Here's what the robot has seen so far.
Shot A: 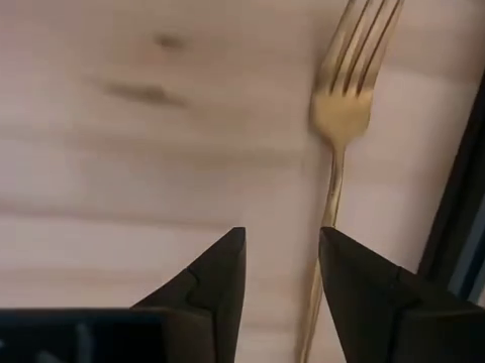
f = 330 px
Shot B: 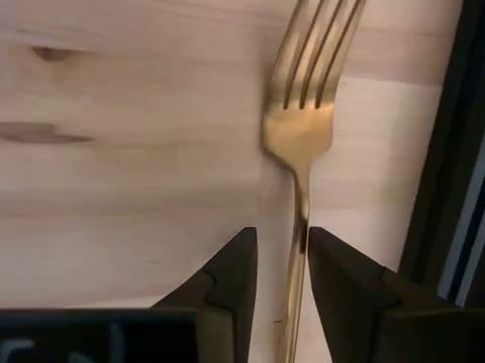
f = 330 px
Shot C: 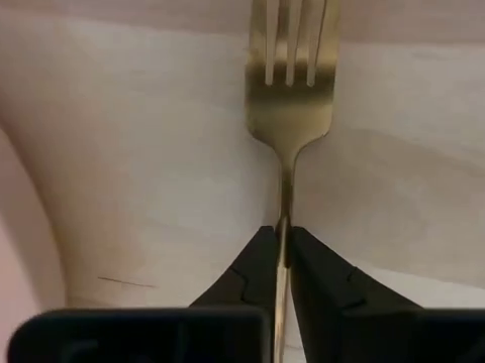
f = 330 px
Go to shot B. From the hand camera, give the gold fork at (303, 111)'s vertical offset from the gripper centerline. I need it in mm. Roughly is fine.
41 up

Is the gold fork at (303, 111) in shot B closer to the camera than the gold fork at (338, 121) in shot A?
yes

